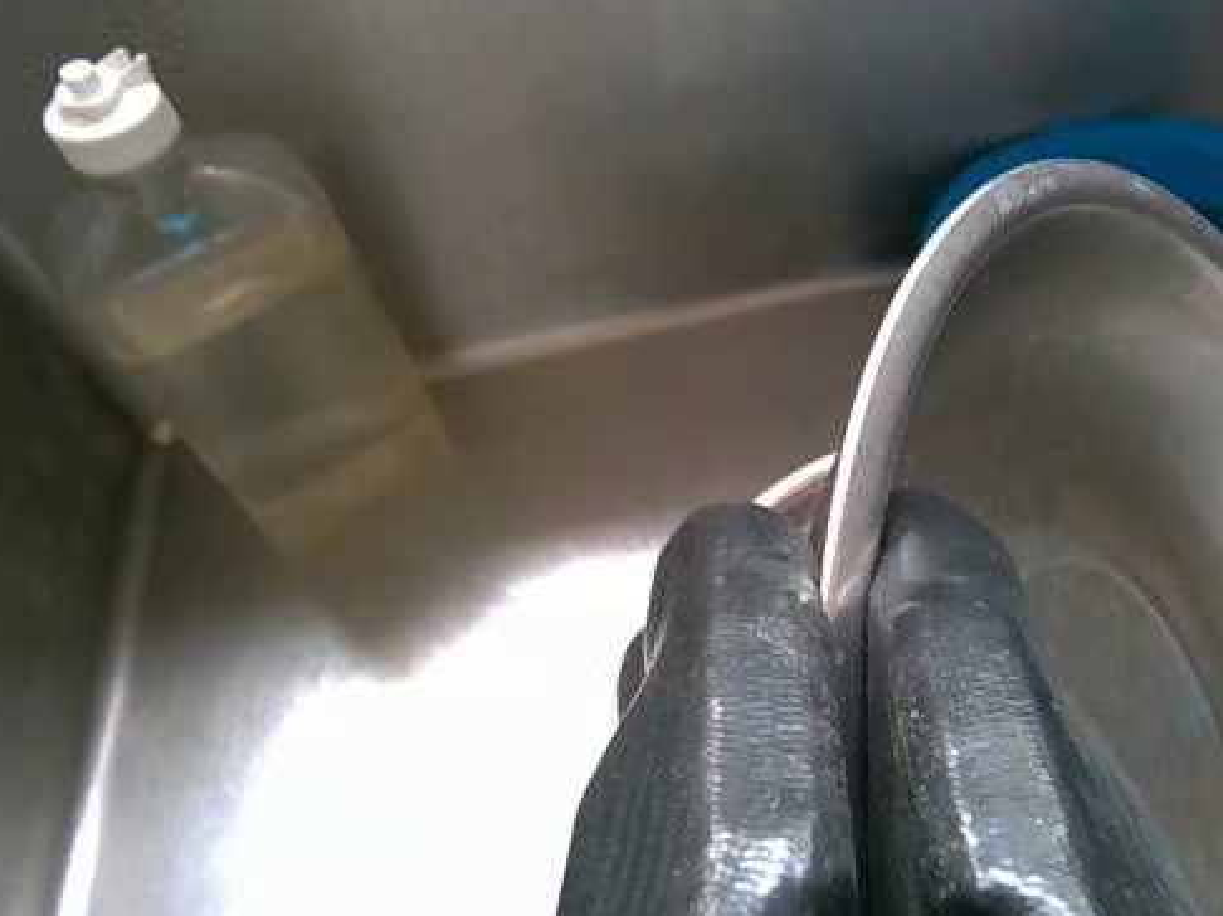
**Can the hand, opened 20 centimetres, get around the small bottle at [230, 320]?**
yes

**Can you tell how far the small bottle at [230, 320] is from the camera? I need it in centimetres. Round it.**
28 centimetres

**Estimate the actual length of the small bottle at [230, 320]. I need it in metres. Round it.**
0.16 metres

